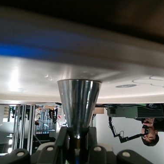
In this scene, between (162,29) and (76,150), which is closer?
(162,29)

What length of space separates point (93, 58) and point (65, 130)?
0.101 metres

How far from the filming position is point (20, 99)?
0.311 meters

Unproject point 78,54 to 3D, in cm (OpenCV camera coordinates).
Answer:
(-0.1, -1.0, 6.3)

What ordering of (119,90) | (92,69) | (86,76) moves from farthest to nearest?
(119,90)
(86,76)
(92,69)

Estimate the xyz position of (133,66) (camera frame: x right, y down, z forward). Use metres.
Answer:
(0.024, -0.007, 0.078)

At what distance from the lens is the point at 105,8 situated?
0.046 meters

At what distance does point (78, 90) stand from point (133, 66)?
6.0 centimetres

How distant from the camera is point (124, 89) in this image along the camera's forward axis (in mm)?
194

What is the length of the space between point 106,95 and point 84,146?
0.520 feet

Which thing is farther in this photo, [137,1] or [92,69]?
[92,69]

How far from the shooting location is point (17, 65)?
9.1 cm

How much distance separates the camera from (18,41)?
0.165 feet

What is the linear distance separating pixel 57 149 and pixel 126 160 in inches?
1.89

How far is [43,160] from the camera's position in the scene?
4.05 inches

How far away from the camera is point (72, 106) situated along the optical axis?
13.3cm

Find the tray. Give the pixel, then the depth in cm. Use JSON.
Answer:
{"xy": [13, 69], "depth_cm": 10.2}

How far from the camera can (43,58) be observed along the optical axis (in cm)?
6.1
